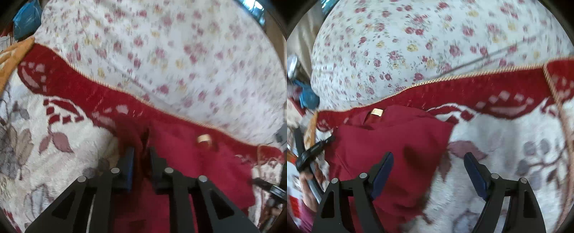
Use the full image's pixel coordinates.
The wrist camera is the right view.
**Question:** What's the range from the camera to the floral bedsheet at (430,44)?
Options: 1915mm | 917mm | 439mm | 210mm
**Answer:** 210mm

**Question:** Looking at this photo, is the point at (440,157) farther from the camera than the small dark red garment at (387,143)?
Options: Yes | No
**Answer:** No

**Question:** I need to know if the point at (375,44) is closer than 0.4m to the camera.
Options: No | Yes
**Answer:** Yes

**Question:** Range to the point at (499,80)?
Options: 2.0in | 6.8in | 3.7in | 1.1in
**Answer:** 6.8in

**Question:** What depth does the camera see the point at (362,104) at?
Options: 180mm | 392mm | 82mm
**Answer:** 392mm

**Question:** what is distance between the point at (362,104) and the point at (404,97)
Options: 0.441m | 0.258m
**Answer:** 0.258m

